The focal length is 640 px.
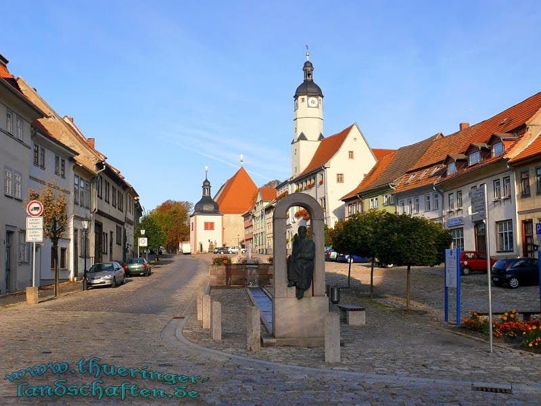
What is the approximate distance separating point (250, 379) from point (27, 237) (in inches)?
618

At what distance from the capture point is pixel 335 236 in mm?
30078

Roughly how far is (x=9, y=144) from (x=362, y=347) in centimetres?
2084

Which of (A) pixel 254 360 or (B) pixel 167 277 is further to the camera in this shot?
(B) pixel 167 277

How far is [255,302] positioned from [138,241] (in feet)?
123

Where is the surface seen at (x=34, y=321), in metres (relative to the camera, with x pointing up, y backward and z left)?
(-3.05, -16.36, 6.06)

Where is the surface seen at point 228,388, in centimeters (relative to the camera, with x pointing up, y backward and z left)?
(-240, -823, 55)

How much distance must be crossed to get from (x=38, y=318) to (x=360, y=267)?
29.6 meters

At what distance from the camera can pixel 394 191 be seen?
180 feet

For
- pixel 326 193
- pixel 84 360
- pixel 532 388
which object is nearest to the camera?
pixel 532 388

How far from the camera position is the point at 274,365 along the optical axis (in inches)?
400

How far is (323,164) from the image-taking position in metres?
79.9

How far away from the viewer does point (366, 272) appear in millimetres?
39906

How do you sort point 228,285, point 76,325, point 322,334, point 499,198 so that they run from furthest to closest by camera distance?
point 499,198 → point 228,285 → point 76,325 → point 322,334

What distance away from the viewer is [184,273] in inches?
1842

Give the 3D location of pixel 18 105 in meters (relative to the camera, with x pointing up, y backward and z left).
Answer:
(4.32, -28.16, 11.12)

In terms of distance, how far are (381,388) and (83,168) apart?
3397cm

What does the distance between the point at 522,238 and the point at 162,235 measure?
36984 mm

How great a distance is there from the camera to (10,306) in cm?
2103

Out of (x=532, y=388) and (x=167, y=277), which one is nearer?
(x=532, y=388)

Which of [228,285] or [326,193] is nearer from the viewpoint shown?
[228,285]

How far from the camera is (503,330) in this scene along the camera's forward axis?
13406 millimetres

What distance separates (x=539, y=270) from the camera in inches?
598
